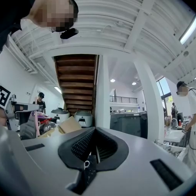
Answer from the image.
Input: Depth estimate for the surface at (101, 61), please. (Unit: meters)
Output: Roughly 1.312 m.
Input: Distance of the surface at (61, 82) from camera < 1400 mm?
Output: No
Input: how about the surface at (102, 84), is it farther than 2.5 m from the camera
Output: No
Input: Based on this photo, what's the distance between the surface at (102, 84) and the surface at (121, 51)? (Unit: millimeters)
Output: Just about 975 mm.
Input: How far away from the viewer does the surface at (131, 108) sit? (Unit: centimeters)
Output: Depth: 662.8 cm.
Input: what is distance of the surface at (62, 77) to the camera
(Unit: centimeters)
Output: 164.8 cm.
